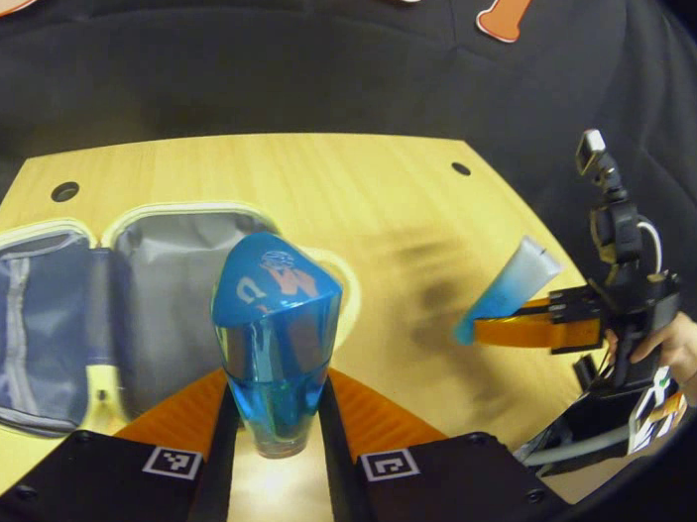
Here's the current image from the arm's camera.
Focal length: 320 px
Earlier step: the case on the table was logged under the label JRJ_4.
**Question:** distance between the spot at (498, 363) and the open suitcase @ (20, 336)? Give it in cm.
**Answer:** ~61.7 centimeters.

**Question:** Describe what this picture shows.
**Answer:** A gripper with orange fingers holds a shiny blue item above a wooden table with an open, grey-lined case on it, while a second gripper on the right holds a blue and white item.

**Question:** the depth at the tube @ (505, 285)? Give it in cm.
**Answer:** ~25.9 centimeters.

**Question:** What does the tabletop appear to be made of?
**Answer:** The tabletop appears to be made of light-coloured wood.

**Question:** Length of the straight line joining the tube @ (505, 285) and the light wooden table @ (403, 207)? Give it in cm.
**Answer:** ~35.0 centimeters.

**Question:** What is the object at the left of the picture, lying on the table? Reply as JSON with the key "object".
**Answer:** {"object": "open case with a grey lining"}

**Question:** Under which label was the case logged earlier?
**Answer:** Label JRJ_4

**Question:** Judging from the image, how far is the spot at (106, 405) from the spot at (377, 366)? Give it in cm.
**Answer:** ~29.7 centimeters.

